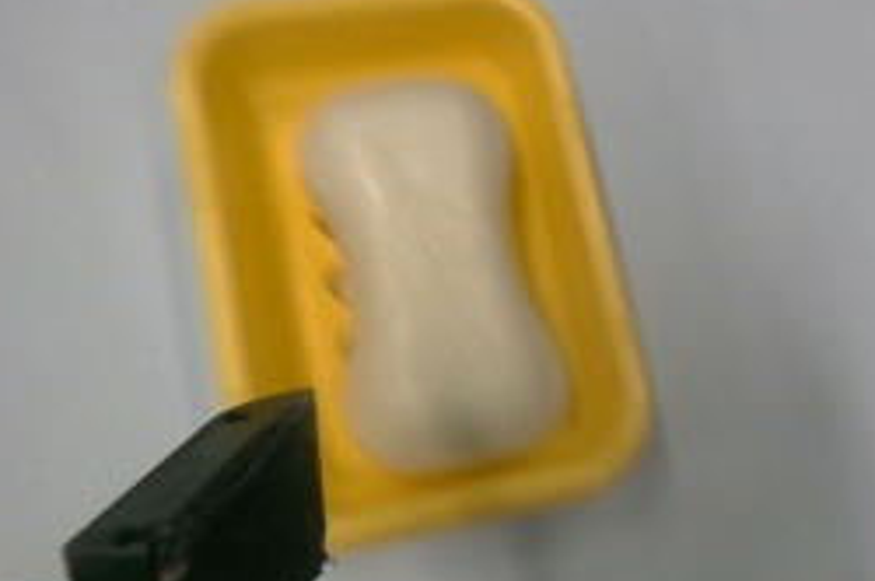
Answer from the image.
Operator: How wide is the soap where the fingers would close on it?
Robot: Just about 3.9 cm.
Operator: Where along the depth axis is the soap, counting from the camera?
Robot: I'd estimate 16.4 cm.
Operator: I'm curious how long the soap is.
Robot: close to 8.9 cm
